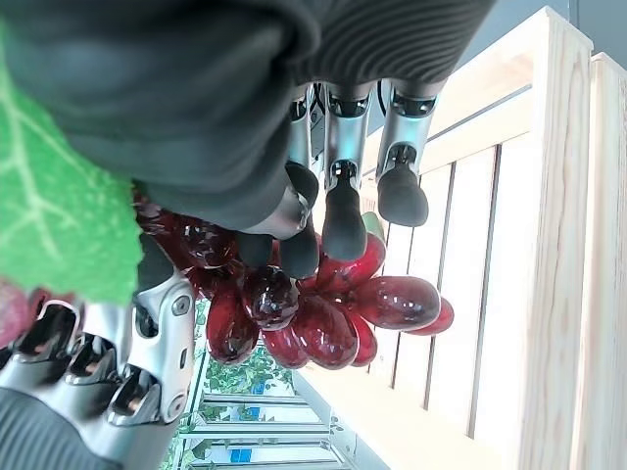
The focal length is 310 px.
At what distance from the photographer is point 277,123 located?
70mm

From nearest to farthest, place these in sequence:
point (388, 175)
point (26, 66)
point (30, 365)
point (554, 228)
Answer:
point (26, 66), point (30, 365), point (388, 175), point (554, 228)

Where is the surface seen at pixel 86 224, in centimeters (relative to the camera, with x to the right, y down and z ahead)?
(-5.2, -0.6, 7.7)

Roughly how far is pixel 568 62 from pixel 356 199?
0.23 meters

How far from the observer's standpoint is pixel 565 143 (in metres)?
0.22

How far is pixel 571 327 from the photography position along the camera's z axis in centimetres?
20.4

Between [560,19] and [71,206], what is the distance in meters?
0.33

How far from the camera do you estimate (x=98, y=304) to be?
0.09m

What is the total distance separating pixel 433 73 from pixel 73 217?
3.98 inches

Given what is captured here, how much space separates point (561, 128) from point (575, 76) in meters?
0.05

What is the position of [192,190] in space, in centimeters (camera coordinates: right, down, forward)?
(-2.3, -1.3, 6.6)

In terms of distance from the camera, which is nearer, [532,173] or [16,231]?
[16,231]

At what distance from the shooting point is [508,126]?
347 millimetres

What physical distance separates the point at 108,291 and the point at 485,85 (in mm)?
352

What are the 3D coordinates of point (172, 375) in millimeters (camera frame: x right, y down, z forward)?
(-42, 42, 103)

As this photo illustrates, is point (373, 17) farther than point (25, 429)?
No

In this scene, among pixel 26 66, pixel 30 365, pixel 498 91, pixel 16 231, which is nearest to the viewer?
pixel 26 66

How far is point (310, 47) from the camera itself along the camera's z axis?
64 millimetres

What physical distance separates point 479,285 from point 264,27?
16.65 inches

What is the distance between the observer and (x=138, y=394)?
0.10 meters

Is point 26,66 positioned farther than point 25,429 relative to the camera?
No

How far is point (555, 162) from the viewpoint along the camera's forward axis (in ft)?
0.69

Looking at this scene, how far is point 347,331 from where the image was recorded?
0.362ft
